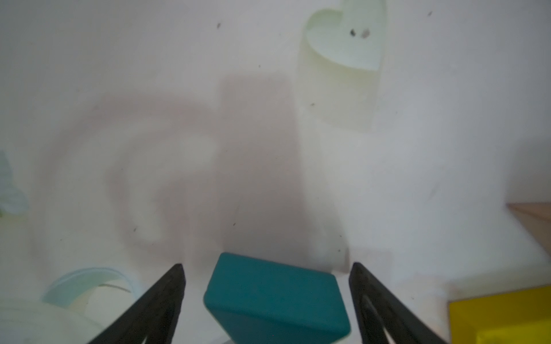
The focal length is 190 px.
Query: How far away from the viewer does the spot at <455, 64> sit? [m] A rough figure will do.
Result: 0.08 m.
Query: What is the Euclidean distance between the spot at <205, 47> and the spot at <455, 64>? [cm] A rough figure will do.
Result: 11 cm.
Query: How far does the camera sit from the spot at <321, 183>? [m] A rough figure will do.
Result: 0.10 m.
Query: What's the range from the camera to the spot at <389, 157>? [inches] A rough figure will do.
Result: 4 in.
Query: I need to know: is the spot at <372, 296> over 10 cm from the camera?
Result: Nope.
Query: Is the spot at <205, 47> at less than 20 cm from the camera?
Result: Yep.
